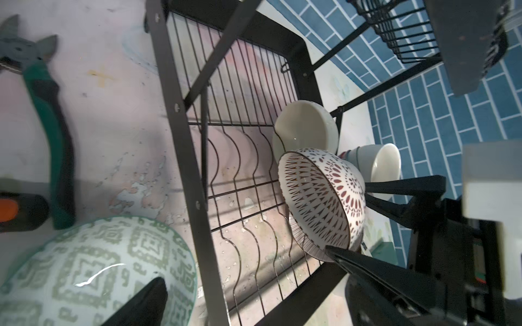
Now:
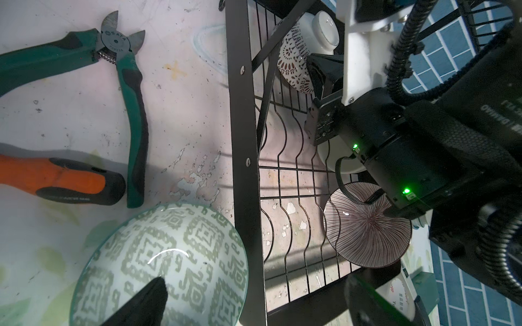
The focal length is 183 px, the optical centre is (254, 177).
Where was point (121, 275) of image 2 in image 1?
[53, 303]
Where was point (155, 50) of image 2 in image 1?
[74, 56]
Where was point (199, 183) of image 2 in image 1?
[143, 192]
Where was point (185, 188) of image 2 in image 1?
[127, 199]
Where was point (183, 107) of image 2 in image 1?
[116, 114]
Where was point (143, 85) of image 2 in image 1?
[63, 95]
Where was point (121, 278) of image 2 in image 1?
[54, 305]
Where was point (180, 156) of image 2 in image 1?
[117, 166]
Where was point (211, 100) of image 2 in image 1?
[149, 104]
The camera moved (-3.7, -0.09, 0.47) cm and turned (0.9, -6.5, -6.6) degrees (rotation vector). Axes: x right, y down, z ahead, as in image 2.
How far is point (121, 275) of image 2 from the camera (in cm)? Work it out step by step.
Same point in image 1: (53, 303)
Lens distortion: small, but non-square pixels can throw off triangulation
Depth ≈ 14.7 cm
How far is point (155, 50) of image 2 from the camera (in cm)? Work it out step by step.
Same point in image 1: (74, 56)
Lens distortion: small, but non-square pixels can throw off triangulation
Depth ≈ 20.7 cm
